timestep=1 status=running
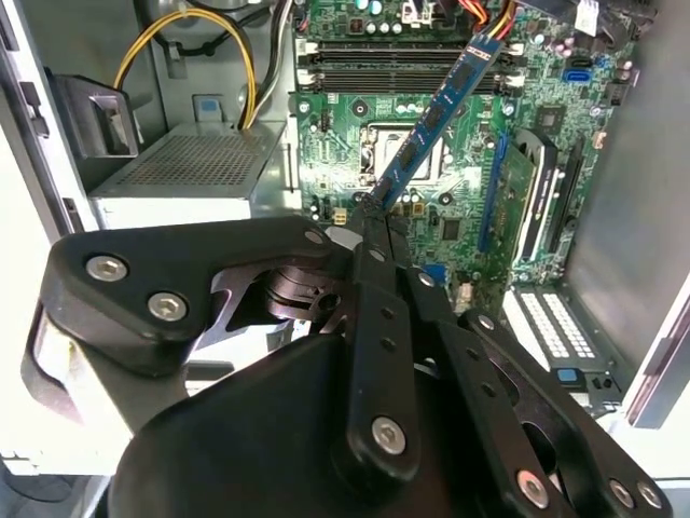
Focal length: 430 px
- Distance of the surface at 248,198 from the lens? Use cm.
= 21.8
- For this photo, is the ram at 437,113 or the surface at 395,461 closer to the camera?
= surface at 395,461
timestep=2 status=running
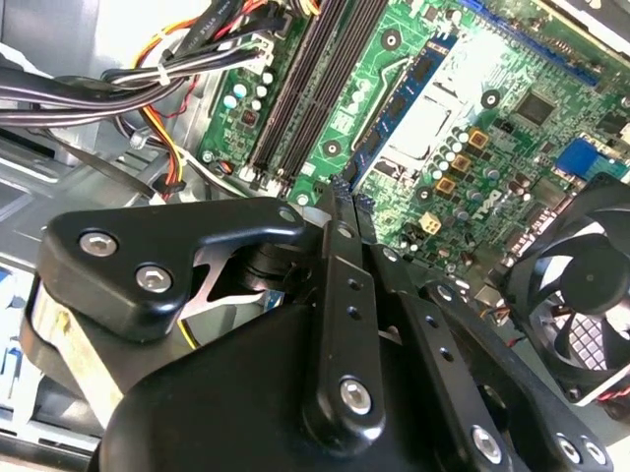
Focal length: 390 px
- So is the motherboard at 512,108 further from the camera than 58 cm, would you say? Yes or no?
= No
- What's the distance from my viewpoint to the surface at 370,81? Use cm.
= 24.1
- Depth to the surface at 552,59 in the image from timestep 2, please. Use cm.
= 22.9
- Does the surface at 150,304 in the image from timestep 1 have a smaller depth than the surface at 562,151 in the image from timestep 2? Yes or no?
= Yes
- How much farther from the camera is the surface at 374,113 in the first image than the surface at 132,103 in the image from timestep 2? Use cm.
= 14.2
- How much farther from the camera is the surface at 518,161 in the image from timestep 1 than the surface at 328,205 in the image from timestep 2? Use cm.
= 15.0
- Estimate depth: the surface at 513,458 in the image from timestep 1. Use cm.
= 6.9
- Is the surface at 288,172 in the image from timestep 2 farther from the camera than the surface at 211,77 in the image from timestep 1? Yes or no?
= No
